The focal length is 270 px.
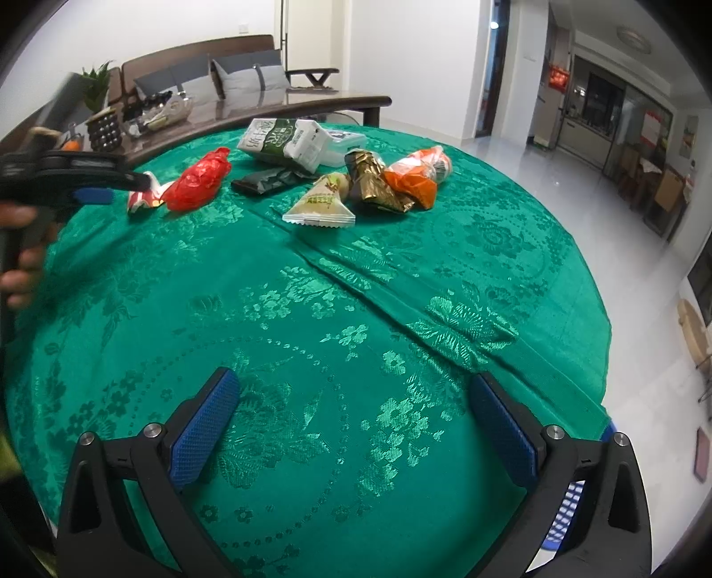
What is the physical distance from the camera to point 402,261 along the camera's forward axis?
0.170 meters

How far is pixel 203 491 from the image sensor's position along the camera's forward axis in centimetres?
7.5

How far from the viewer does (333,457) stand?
90mm

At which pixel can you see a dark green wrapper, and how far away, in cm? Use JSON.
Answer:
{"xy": [267, 180], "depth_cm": 22.9}

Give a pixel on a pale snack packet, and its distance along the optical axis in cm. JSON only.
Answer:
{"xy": [323, 205], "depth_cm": 16.4}

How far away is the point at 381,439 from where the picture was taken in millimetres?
94

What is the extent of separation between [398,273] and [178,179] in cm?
22.1

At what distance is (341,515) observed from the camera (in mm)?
74

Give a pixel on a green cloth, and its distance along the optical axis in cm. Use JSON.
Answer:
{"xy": [401, 276], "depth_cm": 15.2}

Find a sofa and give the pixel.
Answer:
[214,76]

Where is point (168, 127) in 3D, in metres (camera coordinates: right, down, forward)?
(-0.487, -0.441, 0.503)

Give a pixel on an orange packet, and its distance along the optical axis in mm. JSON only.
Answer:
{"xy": [414, 178], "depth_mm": 212}

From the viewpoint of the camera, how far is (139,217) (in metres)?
0.220

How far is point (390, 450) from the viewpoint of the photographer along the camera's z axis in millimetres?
91

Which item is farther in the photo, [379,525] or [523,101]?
[523,101]

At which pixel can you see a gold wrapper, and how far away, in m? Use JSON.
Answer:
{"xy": [372, 185], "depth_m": 0.199}

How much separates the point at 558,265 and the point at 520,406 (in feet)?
0.552

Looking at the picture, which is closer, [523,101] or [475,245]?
[475,245]

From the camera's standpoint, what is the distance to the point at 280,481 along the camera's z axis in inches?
3.26

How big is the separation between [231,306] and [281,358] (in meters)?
0.046

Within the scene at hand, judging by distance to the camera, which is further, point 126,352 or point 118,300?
point 118,300

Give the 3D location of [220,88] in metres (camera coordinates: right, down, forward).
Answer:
(-0.974, -1.521, 1.420)

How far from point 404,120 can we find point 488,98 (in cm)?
129.2
